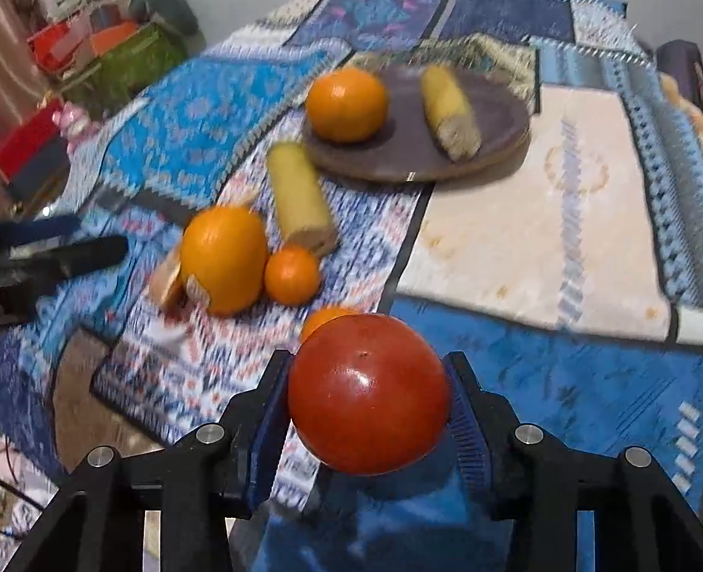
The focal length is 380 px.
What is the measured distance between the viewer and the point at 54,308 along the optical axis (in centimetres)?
28.1

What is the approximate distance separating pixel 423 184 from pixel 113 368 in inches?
9.57

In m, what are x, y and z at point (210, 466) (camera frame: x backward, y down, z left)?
(-0.070, 0.038, 0.030)

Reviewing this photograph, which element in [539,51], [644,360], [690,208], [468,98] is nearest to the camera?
[644,360]

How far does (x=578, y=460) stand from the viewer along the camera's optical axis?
0.217 feet

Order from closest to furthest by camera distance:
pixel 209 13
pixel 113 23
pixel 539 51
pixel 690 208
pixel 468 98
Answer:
pixel 690 208
pixel 468 98
pixel 539 51
pixel 113 23
pixel 209 13

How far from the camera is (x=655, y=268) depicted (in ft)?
0.612

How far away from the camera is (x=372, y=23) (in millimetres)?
469

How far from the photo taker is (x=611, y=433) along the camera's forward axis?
0.479ft

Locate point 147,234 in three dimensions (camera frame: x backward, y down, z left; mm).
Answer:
(-279, -40, 168)

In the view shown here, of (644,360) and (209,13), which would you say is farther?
(209,13)

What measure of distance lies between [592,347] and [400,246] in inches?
5.05

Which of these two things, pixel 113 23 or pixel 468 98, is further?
pixel 113 23

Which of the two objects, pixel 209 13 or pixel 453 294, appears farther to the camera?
pixel 209 13

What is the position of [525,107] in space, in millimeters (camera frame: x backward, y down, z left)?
(-271, -150, -146)

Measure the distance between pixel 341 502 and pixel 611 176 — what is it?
0.283m

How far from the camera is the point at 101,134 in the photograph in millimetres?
390

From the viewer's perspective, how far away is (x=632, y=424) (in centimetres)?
14.5

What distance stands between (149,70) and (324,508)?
5.442ft

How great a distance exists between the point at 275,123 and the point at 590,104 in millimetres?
314

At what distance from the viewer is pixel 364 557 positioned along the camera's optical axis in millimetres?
129

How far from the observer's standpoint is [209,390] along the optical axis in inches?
7.41

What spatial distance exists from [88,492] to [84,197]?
429 millimetres
